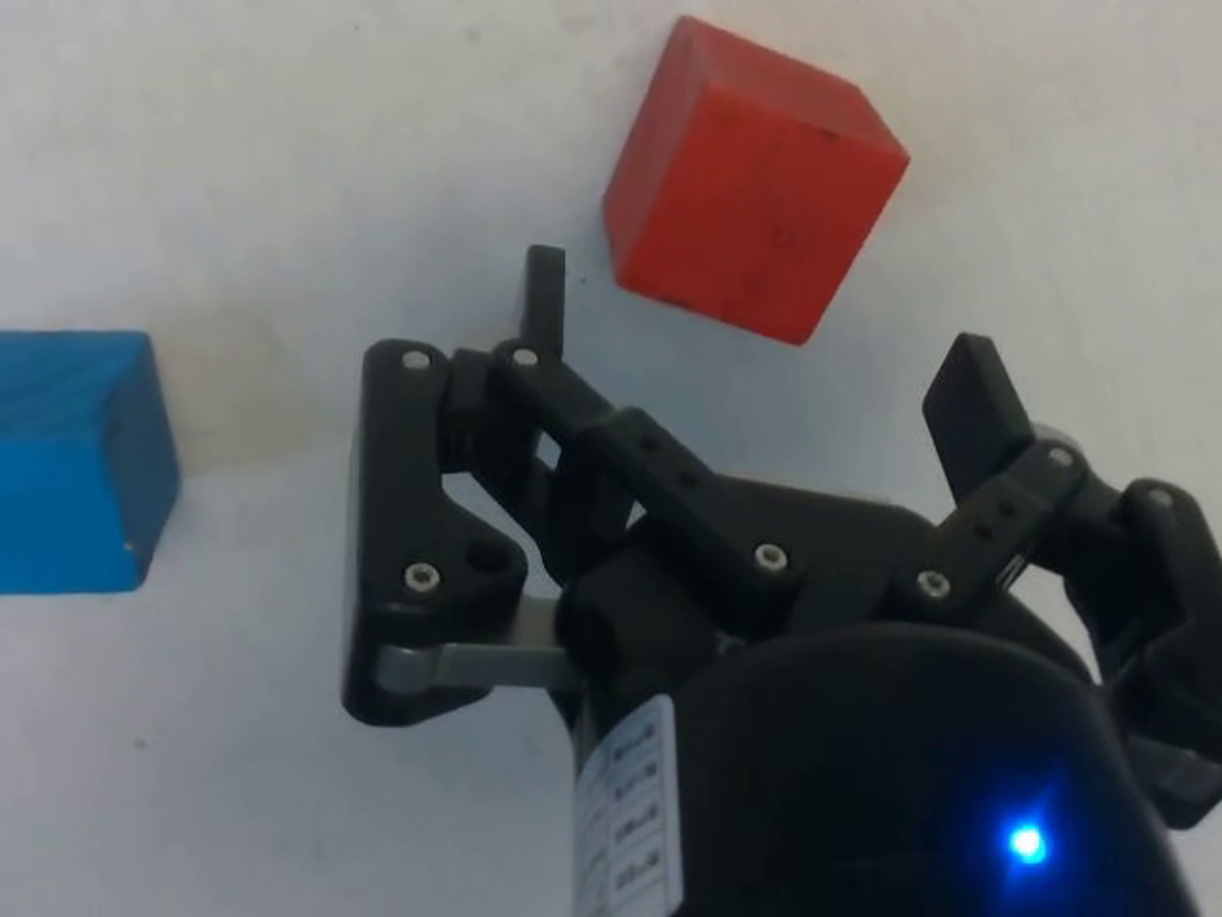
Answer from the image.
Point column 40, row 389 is 0.03 metres above the work surface.
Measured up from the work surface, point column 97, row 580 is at 0.05 metres.
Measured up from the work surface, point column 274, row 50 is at 0.00 metres.
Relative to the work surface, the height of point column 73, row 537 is 0.05 metres.
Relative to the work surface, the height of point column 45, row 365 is 0.02 metres.
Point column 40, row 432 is 0.05 metres above the work surface.
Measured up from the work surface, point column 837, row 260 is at 0.05 metres.
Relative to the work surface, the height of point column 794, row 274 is 0.05 metres.
